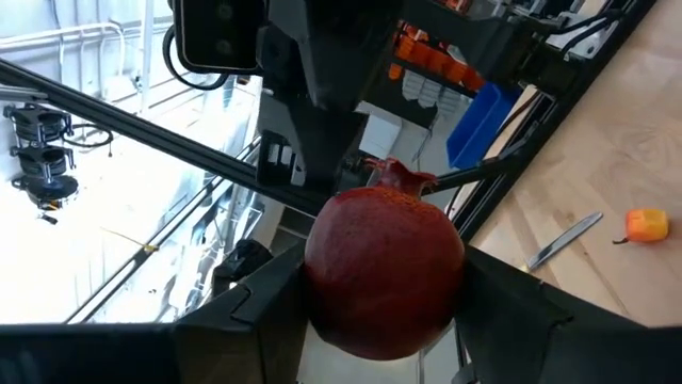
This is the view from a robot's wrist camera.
Could you estimate how far the dark red fruit at (386, 274) is from the camera? Answer: approximately 0.08m
What distance separates the spot at pixel (58, 22) from the camera? Answer: approximately 2.31m
For this image, is the camera closer to the spot at pixel (378, 225) or not, when compared with the spot at pixel (567, 197)? Write 1 for yes and 0 for no. Answer: 1
